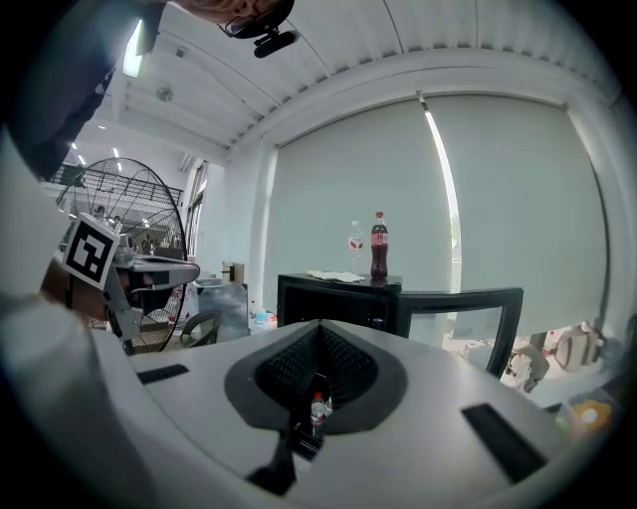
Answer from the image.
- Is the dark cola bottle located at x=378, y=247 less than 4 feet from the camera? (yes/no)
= yes
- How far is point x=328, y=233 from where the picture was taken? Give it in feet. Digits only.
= 4.4
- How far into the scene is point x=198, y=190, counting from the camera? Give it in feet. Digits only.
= 15.4
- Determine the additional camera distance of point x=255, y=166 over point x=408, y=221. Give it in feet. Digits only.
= 2.6
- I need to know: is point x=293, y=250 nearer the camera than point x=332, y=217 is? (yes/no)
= no
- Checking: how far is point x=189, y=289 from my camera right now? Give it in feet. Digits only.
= 4.2
